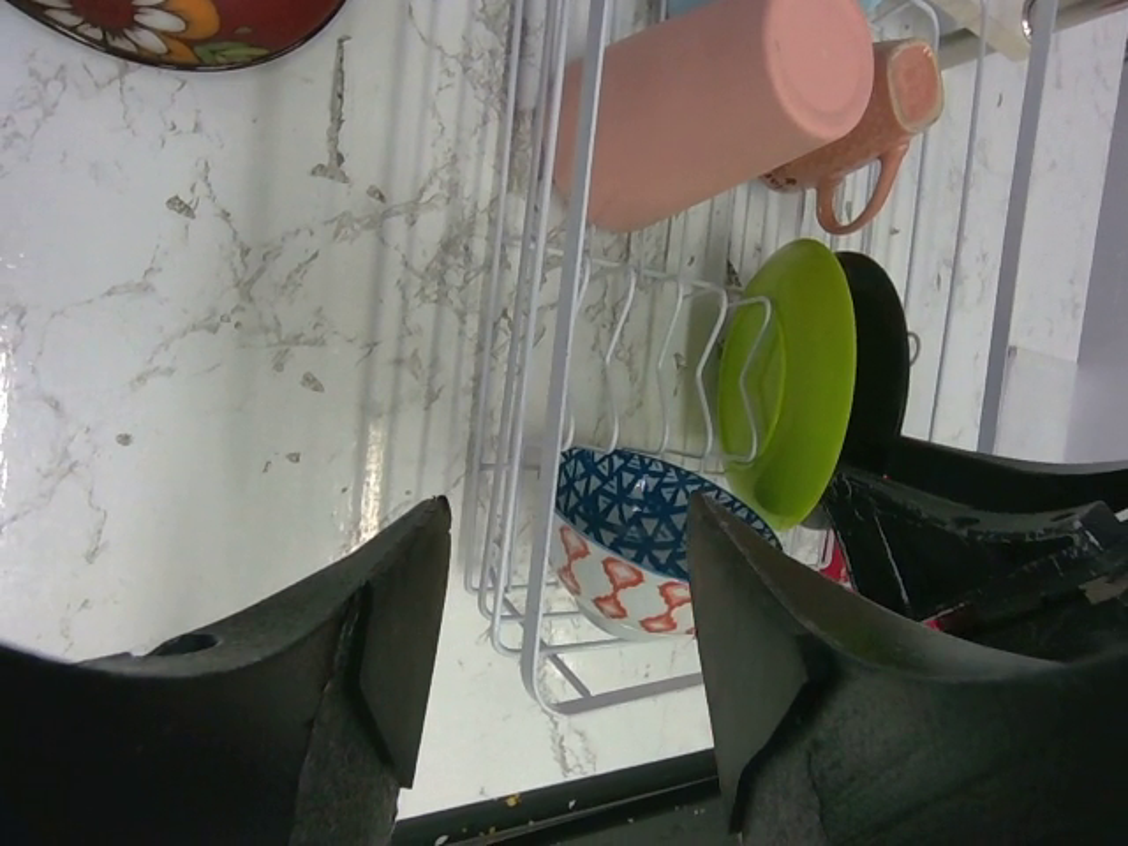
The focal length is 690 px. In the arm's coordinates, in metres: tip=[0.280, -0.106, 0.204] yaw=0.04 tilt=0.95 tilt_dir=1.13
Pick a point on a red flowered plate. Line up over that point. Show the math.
Red flowered plate: at (166, 34)
Spot straight below the gripper: (339, 441)
Gap right in the picture ~ -0.063 m
Gap up in the picture ~ 0.157 m
Picture right, in the arm's axes = (cos(yaw), sin(yaw)) = (cos(0.04), sin(0.04)) = (0.999, 0.040)
Picture up, in the arm's axes = (-sin(yaw), cos(yaw)) = (-0.040, 0.999)
Move = gap right * picture right + gap up * picture up = -0.063 * (0.999, 0.040) + 0.157 * (-0.040, 0.999) = (-0.069, 0.154) m
New position = tip + move = (0.280, -0.106) + (-0.069, 0.154) = (0.211, 0.048) m
Distance to move = sqrt((-0.069)**2 + 0.154**2) = 0.169 m
Lined up already (within 0.02 m)? 0.169 >= 0.02, so no
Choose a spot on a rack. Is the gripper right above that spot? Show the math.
Rack: at (601, 333)
Spot straight below the gripper: (339, 441)
Gap right in the picture ~ 0.144 m
Gap up in the picture ~ 0.052 m
Picture right, in the arm's axes = (cos(yaw), sin(yaw)) = (cos(0.04), sin(0.04)) = (0.999, 0.040)
Picture up, in the arm's axes = (-sin(yaw), cos(yaw)) = (-0.040, 0.999)
Move = gap right * picture right + gap up * picture up = 0.144 * (0.999, 0.040) + 0.052 * (-0.040, 0.999) = (0.142, 0.058) m
New position = tip + move = (0.280, -0.106) + (0.142, 0.058) = (0.422, -0.048) m
Distance to move = sqrt(0.142**2 + 0.058**2) = 0.153 m
Lined up (within 0.02 m)? 0.153 >= 0.02, so no
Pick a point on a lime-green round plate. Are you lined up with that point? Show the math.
Lime-green round plate: at (801, 371)
Spot straight below the gripper: (339, 441)
Gap right in the picture ~ 0.170 m
Gap up in the picture ~ 0.031 m
Picture right, in the arm's axes = (cos(yaw), sin(yaw)) = (cos(0.04), sin(0.04)) = (0.999, 0.040)
Picture up, in the arm's axes = (-sin(yaw), cos(yaw)) = (-0.040, 0.999)
Move = gap right * picture right + gap up * picture up = 0.170 * (0.999, 0.040) + 0.031 * (-0.040, 0.999) = (0.169, 0.038) m
New position = tip + move = (0.280, -0.106) + (0.169, 0.038) = (0.449, -0.068) m
Distance to move = sqrt(0.169**2 + 0.038**2) = 0.173 m
Lined up (within 0.02 m)? 0.173 >= 0.02, so no
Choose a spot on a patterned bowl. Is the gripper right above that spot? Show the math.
Patterned bowl: at (637, 512)
Spot straight below the gripper: (339, 441)
Gap right in the picture ~ 0.146 m
Gap up in the picture ~ -0.043 m
Picture right, in the arm's axes = (cos(yaw), sin(yaw)) = (cos(0.04), sin(0.04)) = (0.999, 0.040)
Picture up, in the arm's axes = (-sin(yaw), cos(yaw)) = (-0.040, 0.999)
Move = gap right * picture right + gap up * picture up = 0.146 * (0.999, 0.040) + (-0.043) * (-0.040, 0.999) = (0.148, -0.037) m
New position = tip + move = (0.280, -0.106) + (0.148, -0.037) = (0.428, -0.143) m
Distance to move = sqrt(0.148**2 + (-0.037)**2) = 0.153 m
Lined up (within 0.02 m)? 0.153 >= 0.02, so no
